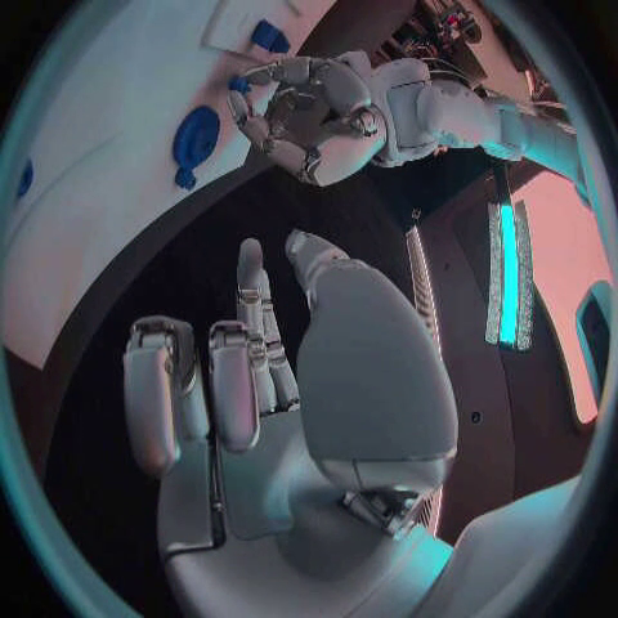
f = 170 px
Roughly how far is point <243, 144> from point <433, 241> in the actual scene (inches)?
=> 104.2 inches
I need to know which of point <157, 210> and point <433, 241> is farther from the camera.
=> point <433, 241>
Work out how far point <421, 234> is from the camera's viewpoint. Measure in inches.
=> 87.3 inches
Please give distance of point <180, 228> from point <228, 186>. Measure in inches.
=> 5.2 inches
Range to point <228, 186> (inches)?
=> 12.2 inches
